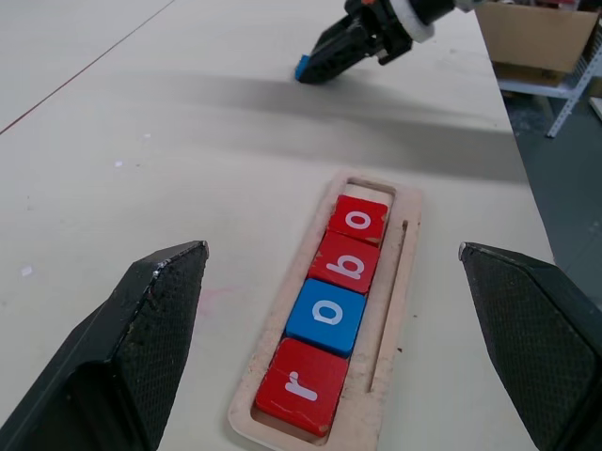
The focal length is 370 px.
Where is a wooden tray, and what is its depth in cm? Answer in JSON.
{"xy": [358, 417], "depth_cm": 14.9}
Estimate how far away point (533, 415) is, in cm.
7.1
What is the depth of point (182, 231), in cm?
21.6
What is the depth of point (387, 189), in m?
0.245
